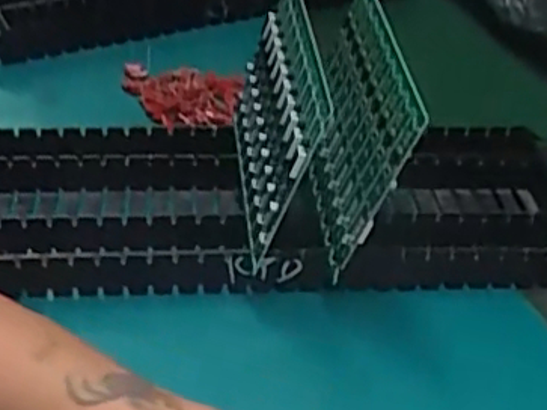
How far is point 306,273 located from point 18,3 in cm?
38.9

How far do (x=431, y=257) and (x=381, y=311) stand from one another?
47mm

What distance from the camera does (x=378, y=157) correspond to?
0.475 meters

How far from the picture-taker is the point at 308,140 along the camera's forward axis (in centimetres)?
45.3

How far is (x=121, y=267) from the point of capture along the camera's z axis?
507 mm

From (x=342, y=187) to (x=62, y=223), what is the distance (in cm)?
17.3

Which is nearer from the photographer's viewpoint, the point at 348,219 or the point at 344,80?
the point at 348,219

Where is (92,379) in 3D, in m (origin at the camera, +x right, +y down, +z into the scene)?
(-0.080, 0.077, 0.370)

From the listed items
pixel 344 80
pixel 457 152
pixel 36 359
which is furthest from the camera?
pixel 457 152

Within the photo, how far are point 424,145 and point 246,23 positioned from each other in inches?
8.64

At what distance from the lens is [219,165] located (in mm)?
575

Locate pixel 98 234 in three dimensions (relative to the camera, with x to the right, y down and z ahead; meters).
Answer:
(-0.108, 0.018, 0.520)

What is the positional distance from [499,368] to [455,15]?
45.5cm

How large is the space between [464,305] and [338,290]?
77 millimetres

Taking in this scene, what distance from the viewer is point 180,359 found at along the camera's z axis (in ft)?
1.650

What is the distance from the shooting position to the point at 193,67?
69.6 centimetres

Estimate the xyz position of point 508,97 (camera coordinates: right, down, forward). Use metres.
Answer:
(0.236, -0.108, 0.880)

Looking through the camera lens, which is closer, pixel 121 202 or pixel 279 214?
pixel 279 214

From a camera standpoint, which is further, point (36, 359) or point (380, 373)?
point (380, 373)

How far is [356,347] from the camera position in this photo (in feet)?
1.631

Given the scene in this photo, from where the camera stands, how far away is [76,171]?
564mm

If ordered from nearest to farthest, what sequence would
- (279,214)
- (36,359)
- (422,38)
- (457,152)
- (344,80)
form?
(36,359) < (279,214) < (344,80) < (457,152) < (422,38)

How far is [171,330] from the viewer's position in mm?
508
